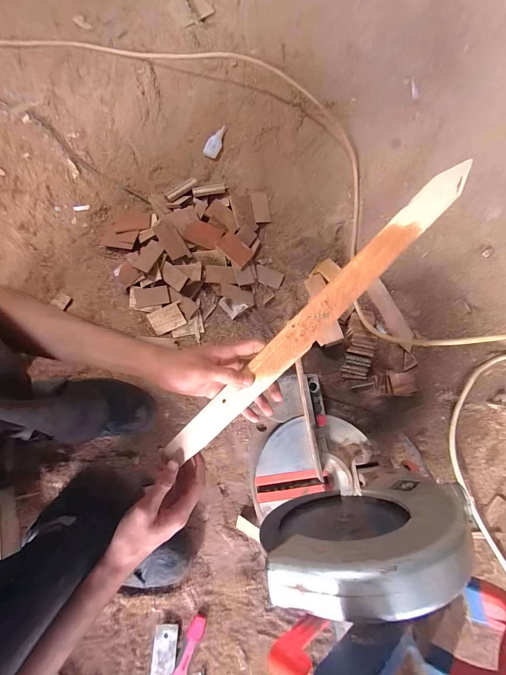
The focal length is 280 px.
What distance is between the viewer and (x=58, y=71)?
0.731 meters

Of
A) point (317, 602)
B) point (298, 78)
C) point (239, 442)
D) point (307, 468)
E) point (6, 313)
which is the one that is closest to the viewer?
point (317, 602)

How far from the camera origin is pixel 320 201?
64.0cm

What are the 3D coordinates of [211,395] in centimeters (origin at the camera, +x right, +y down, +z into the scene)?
(-5.5, 7.7, 37.5)

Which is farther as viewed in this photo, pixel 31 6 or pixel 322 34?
pixel 31 6

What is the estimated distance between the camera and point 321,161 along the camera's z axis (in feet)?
2.119

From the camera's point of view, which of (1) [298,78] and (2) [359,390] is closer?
(2) [359,390]

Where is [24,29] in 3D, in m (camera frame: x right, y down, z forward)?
(-0.620, -0.837, 0.768)

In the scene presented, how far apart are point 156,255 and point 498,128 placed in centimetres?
83.0

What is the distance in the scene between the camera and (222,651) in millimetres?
481

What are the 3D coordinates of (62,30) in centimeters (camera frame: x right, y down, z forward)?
(-51.0, -82.2, 75.5)

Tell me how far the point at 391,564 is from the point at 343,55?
3.316 ft

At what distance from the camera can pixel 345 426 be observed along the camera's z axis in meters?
0.511

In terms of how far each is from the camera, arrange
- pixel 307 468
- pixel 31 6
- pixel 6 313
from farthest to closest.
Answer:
pixel 31 6 > pixel 307 468 > pixel 6 313

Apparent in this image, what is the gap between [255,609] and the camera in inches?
19.43

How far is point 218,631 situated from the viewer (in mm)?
487

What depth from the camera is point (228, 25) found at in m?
0.737

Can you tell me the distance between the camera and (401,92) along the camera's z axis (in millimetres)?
667

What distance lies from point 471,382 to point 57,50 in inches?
49.95

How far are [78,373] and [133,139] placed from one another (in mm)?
578

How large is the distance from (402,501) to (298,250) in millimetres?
500

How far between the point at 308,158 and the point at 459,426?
654 mm

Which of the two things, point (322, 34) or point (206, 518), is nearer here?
point (206, 518)
